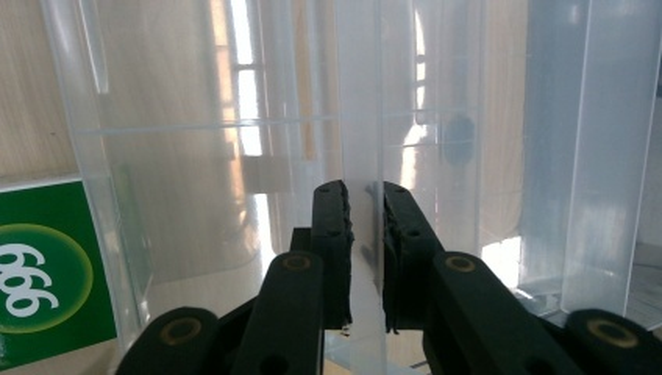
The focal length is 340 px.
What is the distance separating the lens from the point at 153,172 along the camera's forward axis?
0.754ft

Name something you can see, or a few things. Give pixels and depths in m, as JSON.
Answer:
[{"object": "green pack", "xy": [38, 274], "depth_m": 0.158}]

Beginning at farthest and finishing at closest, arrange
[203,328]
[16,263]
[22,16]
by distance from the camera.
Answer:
[22,16] > [16,263] > [203,328]

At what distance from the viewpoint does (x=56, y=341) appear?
16.5 centimetres

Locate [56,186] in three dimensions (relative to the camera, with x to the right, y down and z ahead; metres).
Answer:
(-0.127, 0.000, 0.156)

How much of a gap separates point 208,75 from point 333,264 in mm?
199

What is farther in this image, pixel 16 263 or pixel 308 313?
pixel 16 263

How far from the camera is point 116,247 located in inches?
8.81

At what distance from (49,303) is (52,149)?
0.108 meters

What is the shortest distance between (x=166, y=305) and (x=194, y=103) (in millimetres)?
142

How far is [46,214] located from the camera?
15.6 centimetres

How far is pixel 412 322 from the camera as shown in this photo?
8.2cm

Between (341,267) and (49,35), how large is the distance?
0.246 meters

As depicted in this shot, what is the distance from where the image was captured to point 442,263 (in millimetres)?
73

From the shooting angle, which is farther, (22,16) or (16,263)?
(22,16)

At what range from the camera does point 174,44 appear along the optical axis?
0.741ft

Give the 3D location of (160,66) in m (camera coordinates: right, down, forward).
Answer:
(-0.114, -0.081, 0.225)

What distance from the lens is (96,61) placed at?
21.6 cm
